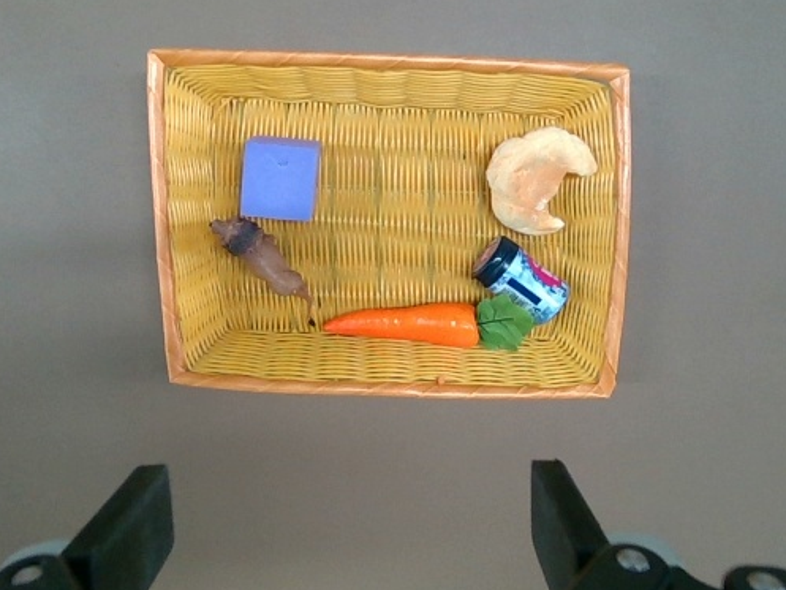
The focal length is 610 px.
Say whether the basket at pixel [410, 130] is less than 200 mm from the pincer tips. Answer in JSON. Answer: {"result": false}
